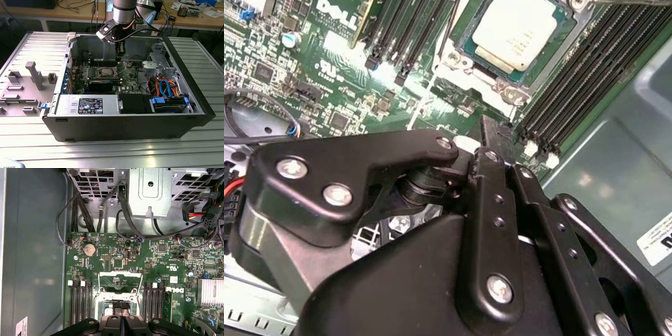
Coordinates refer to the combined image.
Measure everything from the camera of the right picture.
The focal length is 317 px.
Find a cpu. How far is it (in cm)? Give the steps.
Pixel: (519, 31)
Edge pixels: (487, 9), (545, 44)
Span in the image = sqrt((545 - 487)**2 + (44 - 9)**2) = 68 px
Actual span ~ 4.2 cm
Depth = focal length * actual span / span in the image = 317 * 4.2 / 68 = 19.6 cm
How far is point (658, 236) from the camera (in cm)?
15.1
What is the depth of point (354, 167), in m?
0.080
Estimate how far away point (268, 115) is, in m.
0.248
